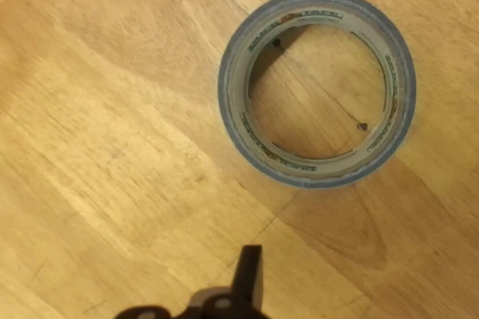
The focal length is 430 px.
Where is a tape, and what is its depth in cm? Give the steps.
Pixel: (302, 8)
Endpoints: (218, 89), (415, 89)
Size in the image = 415 - 218 = 197 px
Physical size ≈ 9.1 cm
Depth = focal length · physical size / size in the image = 430 · 9.1 / 197 = 19.9 cm
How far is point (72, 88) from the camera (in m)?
0.252
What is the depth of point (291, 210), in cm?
26.3
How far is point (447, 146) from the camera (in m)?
0.248
